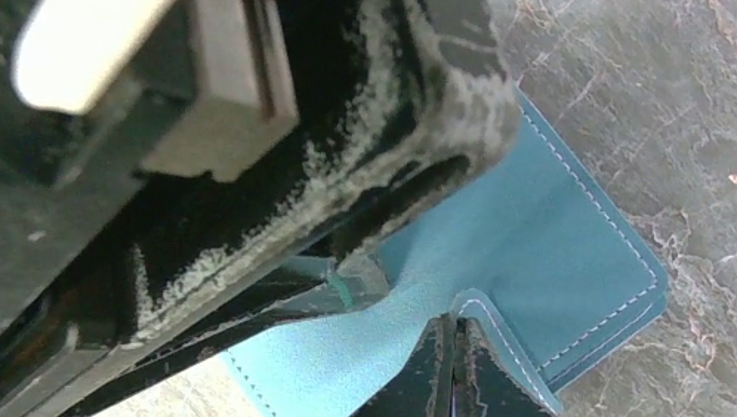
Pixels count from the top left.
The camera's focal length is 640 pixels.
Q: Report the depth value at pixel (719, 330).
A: 165 millimeters.
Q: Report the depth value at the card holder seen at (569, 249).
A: 151 millimeters.
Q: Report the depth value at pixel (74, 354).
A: 73 millimeters.
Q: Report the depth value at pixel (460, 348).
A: 118 millimeters.
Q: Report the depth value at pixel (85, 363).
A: 78 millimeters.
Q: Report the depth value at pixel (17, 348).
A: 84 millimeters.
